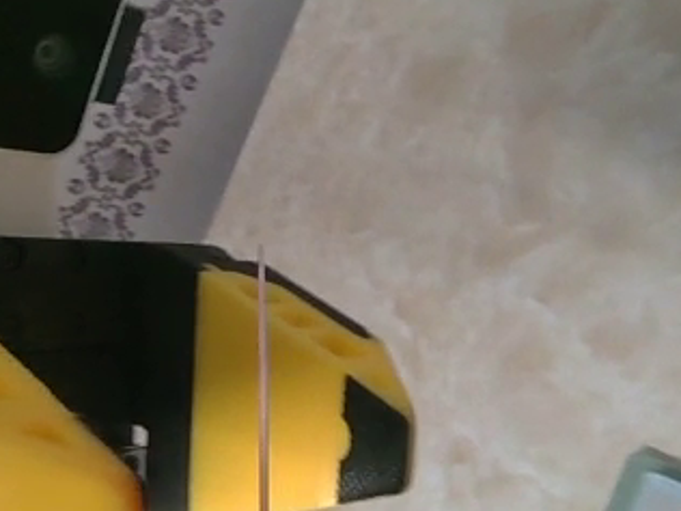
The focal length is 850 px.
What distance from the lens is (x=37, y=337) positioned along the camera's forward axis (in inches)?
6.81

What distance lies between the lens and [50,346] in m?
0.176

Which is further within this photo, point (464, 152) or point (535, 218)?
point (464, 152)

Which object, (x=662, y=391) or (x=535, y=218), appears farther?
(x=535, y=218)

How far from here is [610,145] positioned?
37.3 centimetres

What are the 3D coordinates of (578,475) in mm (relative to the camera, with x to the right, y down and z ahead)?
(90, 84, 329)

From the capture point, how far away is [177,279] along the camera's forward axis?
183 mm

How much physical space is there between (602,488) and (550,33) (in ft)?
0.736

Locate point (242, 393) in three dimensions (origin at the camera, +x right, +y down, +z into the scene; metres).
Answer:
(-0.020, 0.028, 0.171)

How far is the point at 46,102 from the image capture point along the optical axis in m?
0.169

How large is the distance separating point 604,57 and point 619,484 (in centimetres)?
19.1

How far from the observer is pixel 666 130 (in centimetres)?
35.2

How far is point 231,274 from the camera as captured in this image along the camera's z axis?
0.183 meters

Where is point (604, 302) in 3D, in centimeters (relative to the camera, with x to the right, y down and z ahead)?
(10.5, 1.9, 34.8)

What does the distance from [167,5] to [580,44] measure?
1.330 feet

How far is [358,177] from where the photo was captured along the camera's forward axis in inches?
20.87

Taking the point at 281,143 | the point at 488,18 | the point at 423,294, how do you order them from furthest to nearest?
the point at 281,143, the point at 488,18, the point at 423,294

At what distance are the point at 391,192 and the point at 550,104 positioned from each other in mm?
114

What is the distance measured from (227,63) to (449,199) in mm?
355

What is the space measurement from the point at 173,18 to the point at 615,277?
484 millimetres

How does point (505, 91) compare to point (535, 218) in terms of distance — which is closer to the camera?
point (535, 218)

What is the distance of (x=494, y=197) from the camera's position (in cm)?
42.3

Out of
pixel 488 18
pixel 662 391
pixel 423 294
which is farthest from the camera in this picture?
pixel 488 18
